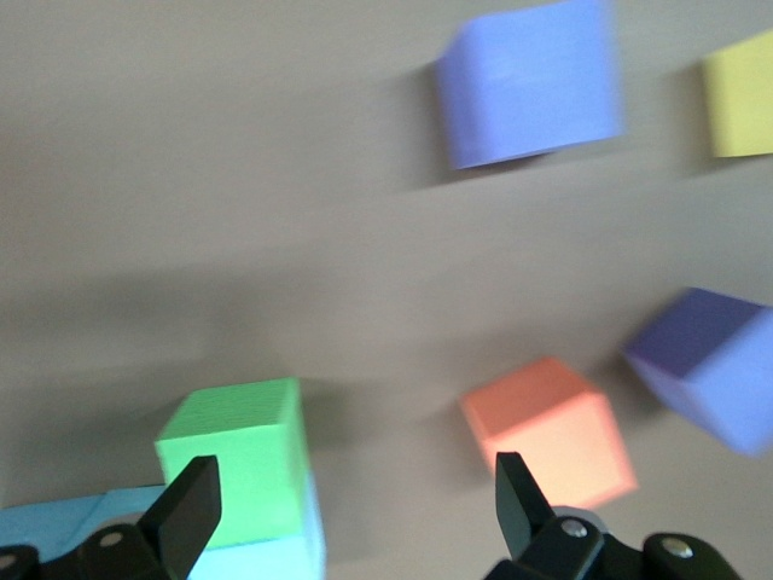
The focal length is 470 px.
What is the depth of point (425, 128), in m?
0.263
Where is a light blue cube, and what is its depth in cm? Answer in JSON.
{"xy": [527, 77], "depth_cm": 20.7}
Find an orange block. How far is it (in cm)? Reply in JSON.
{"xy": [546, 413], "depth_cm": 24.0}
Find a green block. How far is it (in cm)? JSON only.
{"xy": [248, 425], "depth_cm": 22.8}
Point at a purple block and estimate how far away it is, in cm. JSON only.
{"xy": [704, 357], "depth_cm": 24.6}
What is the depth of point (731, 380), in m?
0.248
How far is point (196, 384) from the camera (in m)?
0.277
